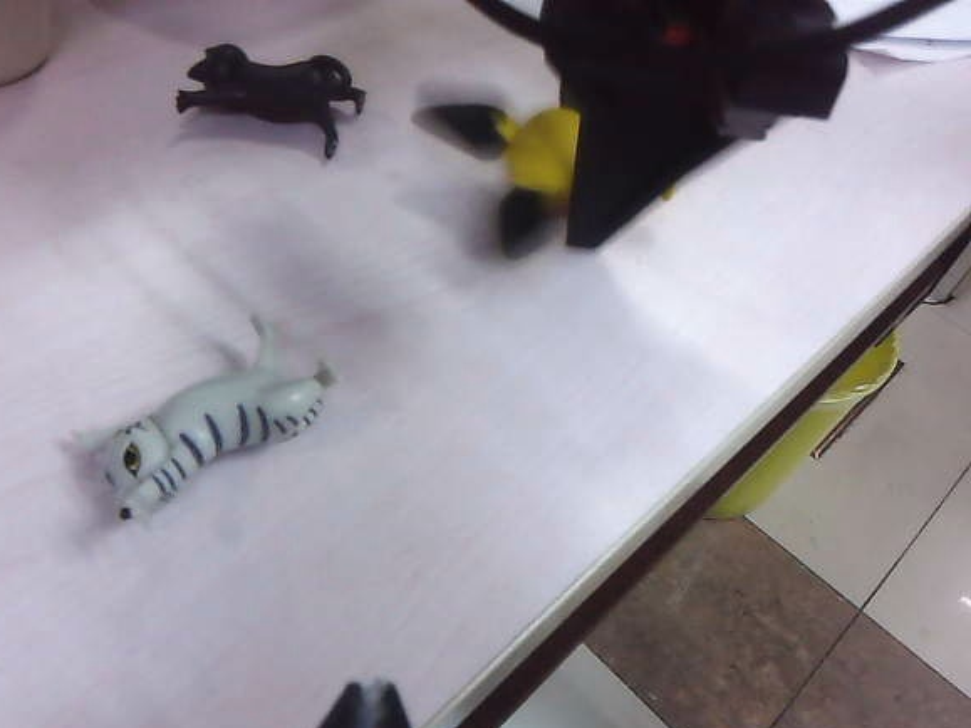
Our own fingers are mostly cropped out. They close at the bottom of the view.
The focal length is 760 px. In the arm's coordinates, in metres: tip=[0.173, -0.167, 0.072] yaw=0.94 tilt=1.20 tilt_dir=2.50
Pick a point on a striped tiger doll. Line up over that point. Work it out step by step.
Striped tiger doll: at (242, 410)
Where the gripper would land: below the picture
Offset right in the picture ≈ -0.037 m
Offset up in the picture ≈ 0.076 m
Picture right, in the arm's axes = (cos(yaw), sin(yaw)) = (cos(0.94), sin(0.94)) = (0.590, 0.808)
Picture up, in the arm's axes = (-sin(yaw), cos(yaw)) = (-0.808, 0.590)
Move = offset right × picture right + offset up × picture up = -0.037 × (0.590, 0.808) + 0.076 × (-0.808, 0.590) = (-0.083, 0.015) m
Target = tip + move = (0.173, -0.167) + (-0.083, 0.015) = (0.090, -0.152) m
Distance to move = √((-0.083)² + 0.015²) = 0.084 m
Lined up already (within 0.02 m)? 0.084 ≥ 0.02, so no
